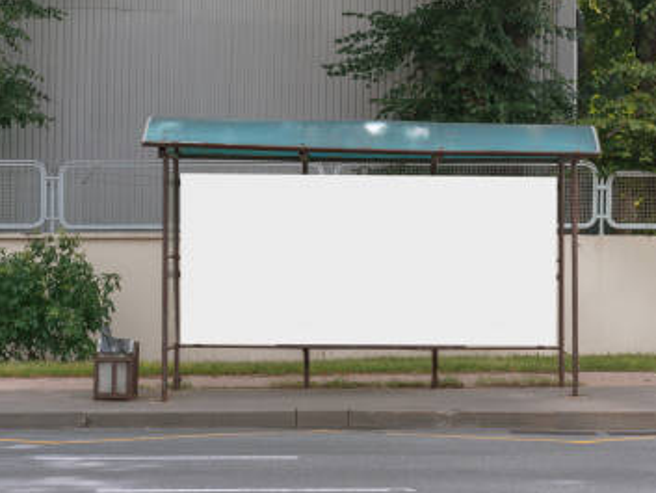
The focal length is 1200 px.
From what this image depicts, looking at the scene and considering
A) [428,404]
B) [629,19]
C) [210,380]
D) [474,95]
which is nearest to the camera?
[428,404]

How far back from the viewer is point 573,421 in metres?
12.0

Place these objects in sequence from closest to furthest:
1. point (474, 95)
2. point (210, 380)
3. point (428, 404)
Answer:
point (428, 404) < point (210, 380) < point (474, 95)

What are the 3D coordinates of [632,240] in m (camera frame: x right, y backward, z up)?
(4.46, -17.45, 0.08)

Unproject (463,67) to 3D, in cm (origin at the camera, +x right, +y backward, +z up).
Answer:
(222, -1959, 291)

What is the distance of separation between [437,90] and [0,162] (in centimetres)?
719

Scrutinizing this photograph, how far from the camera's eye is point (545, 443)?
10.8 metres

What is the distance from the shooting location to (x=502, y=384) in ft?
47.1

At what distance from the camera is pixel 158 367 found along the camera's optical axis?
16270 mm

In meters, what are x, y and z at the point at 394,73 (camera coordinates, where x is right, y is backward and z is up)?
(1.24, -22.24, 3.20)

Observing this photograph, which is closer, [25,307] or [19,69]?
[25,307]

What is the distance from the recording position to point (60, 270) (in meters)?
16.7

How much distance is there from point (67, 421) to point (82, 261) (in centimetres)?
505

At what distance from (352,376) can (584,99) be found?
13612mm

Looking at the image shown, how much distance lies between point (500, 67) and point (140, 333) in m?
7.44

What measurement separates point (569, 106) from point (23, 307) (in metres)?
9.76

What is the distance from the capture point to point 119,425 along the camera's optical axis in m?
12.3

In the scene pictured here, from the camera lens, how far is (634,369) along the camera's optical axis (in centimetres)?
1583

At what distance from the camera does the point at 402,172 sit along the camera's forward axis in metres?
17.5

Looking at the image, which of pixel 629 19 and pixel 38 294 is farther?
pixel 629 19

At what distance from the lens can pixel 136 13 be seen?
73.8 feet

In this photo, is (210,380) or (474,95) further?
(474,95)

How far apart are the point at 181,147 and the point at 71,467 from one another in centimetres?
478
